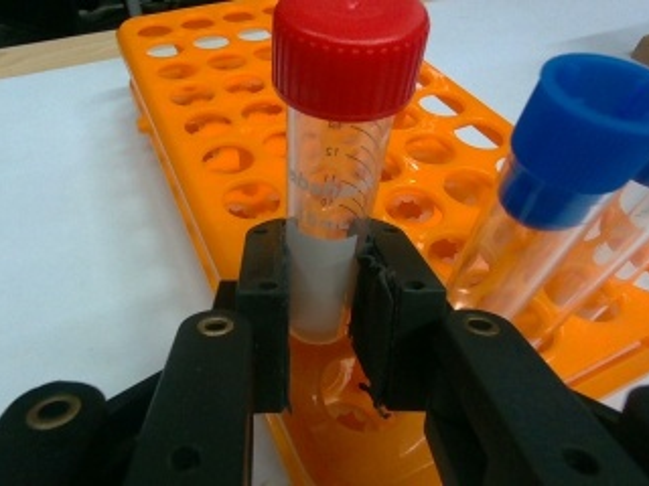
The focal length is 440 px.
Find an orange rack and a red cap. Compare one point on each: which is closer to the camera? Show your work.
Orange rack: pixel (195, 49), depth ≈ 20.7 cm
Red cap: pixel (349, 43), depth ≈ 4.6 cm
Compare the depths: 4.6 < 20.7
Closer to the camera: red cap
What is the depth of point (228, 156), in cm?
15.6
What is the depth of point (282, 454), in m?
0.10
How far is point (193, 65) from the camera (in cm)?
19.6
